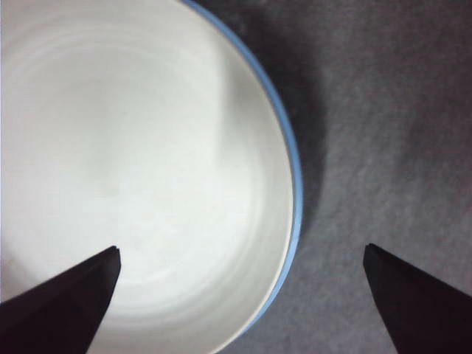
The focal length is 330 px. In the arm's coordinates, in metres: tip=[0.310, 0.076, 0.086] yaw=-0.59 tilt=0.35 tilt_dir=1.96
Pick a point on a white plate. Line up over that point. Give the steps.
White plate: at (148, 141)
Spot straight below the gripper: (272, 217)
Error right in the picture ≈ -0.074 m
Error up in the picture ≈ 0.035 m
Picture right, in the arm's axes = (cos(yaw), sin(yaw)) = (cos(-0.59), sin(-0.59)) = (0.831, -0.556)
Picture up, in the arm's axes = (-sin(yaw), cos(yaw)) = (0.556, 0.831)
Move = error right * picture right + error up * picture up = -0.074 * (0.831, -0.556) + 0.035 * (0.556, 0.831) = (-0.042, 0.070) m
New position = tip + move = (0.310, 0.076) + (-0.042, 0.070) = (0.268, 0.146) m
Distance to move = sqrt((-0.042)^2 + 0.070^2) = 0.082 m
Already lined up (within 0.02 m)? 0.082 >= 0.02, so no
